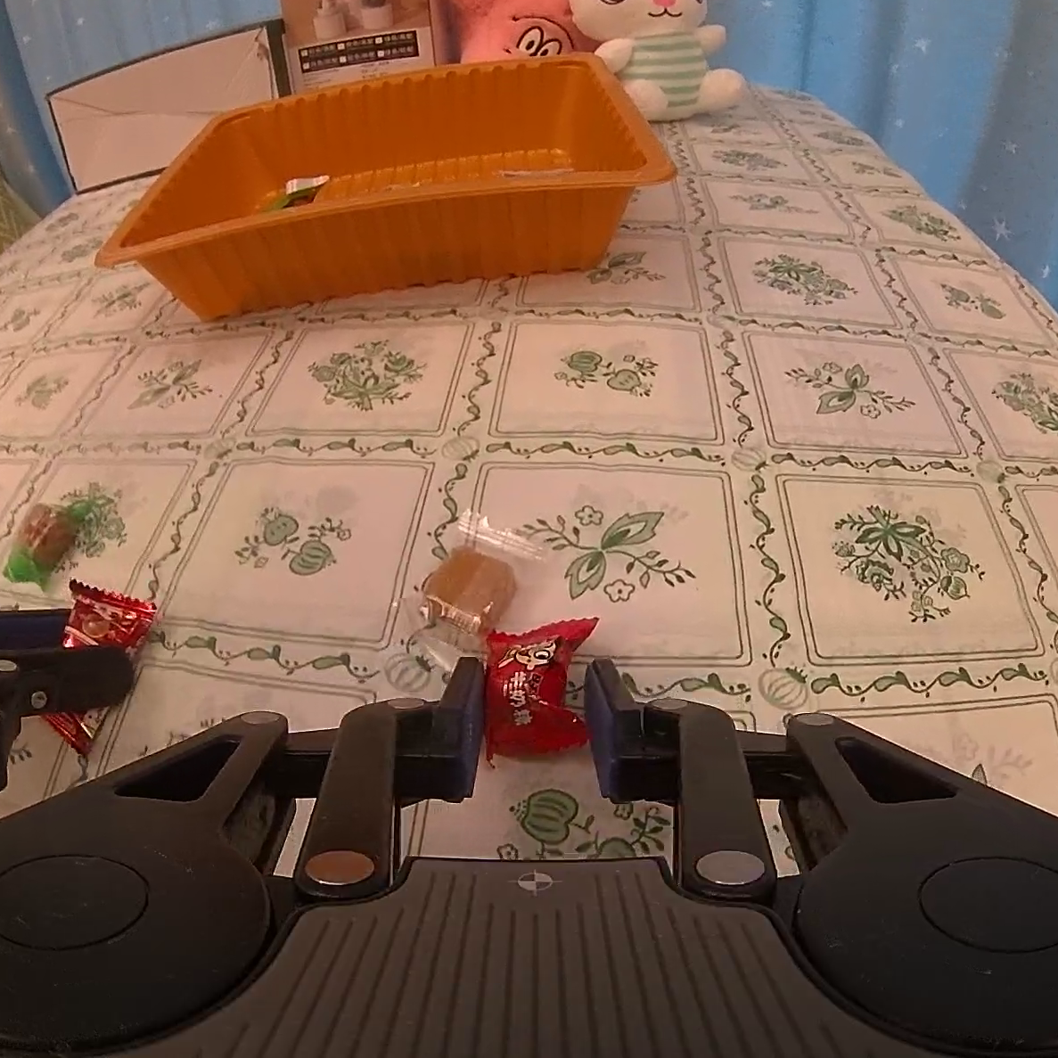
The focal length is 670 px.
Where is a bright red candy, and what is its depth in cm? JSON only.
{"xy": [528, 717], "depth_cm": 14.7}
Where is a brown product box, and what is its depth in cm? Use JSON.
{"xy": [359, 5], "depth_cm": 42.8}
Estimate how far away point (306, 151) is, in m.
0.394
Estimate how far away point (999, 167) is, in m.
0.579
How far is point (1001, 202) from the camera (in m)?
0.605
